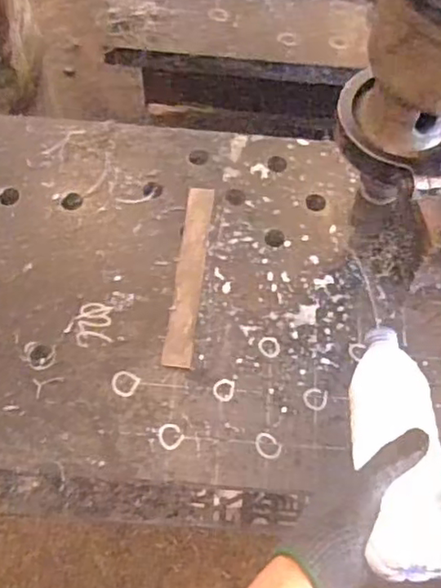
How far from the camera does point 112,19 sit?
35.29 inches

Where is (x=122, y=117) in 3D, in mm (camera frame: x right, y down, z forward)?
(-300, -543, 1996)

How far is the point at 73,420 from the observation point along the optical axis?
0.635 metres

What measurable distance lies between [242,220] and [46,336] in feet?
0.864

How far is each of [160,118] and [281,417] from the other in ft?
2.762

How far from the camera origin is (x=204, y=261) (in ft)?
2.373

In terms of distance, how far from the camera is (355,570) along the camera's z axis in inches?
18.30

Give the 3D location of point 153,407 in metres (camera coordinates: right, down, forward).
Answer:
(-0.069, 0.118, 0.641)

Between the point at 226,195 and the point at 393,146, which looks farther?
the point at 226,195

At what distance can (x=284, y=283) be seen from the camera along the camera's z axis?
72.0 centimetres

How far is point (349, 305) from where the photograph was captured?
0.707 metres

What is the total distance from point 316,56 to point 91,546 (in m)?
1.047

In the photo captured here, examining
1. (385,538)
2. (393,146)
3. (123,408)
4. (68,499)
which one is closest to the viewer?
(385,538)

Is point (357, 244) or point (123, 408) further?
point (357, 244)

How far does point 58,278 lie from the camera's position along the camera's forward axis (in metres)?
0.728

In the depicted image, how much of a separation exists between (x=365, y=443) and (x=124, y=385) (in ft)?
0.843

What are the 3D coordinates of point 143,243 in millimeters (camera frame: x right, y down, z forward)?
(-89, -57, 739)

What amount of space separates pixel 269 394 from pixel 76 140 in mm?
404

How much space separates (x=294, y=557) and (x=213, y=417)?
21.1cm

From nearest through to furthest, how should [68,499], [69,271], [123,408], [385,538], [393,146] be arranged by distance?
1. [385,538]
2. [393,146]
3. [123,408]
4. [69,271]
5. [68,499]

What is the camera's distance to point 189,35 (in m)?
0.905

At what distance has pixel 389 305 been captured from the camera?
0.708 m

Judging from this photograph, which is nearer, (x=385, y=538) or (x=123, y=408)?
(x=385, y=538)
